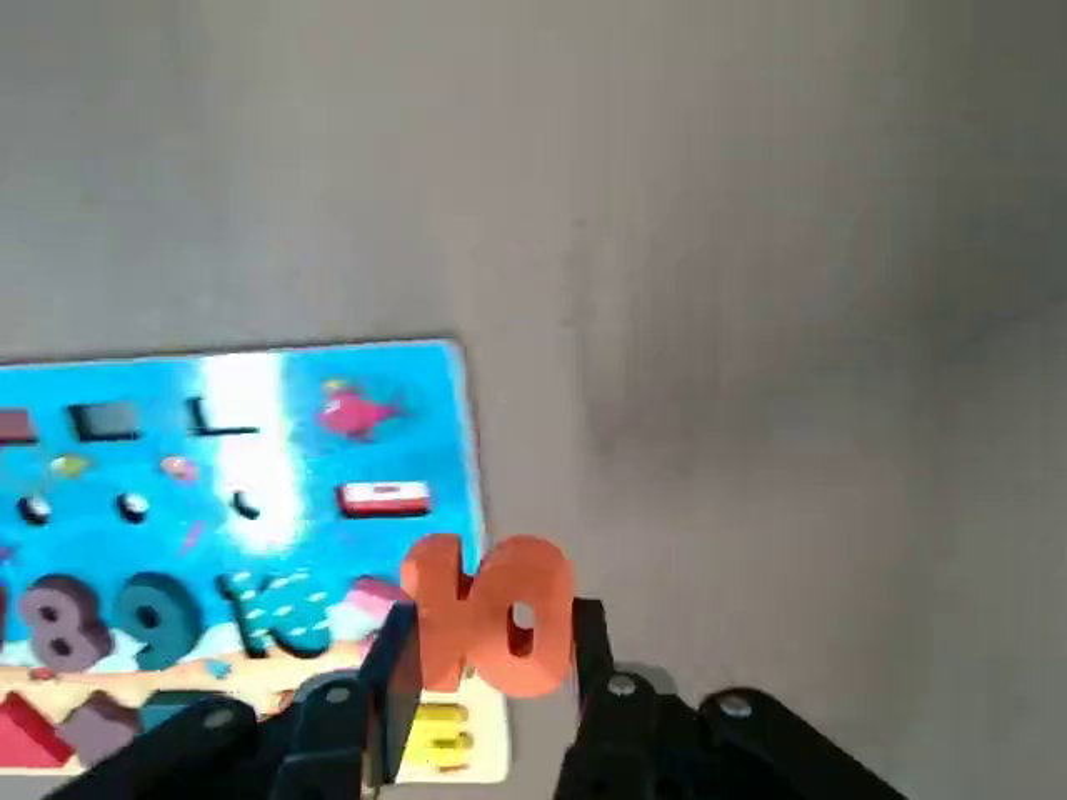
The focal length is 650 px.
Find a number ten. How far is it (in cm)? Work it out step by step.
Location: (487, 617)
Opposite edges: (418, 614), (573, 617)
Span in the image = √((573 - 418)² + (617 - 614)²) = 155 px
Real span ≈ 3.5 cm
Distance from the camera = focal length × real span / span in the image = 650 × 3.5 / 155 = 14.7 cm
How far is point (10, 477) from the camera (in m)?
0.23
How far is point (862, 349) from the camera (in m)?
0.19
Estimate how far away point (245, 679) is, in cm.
24.5
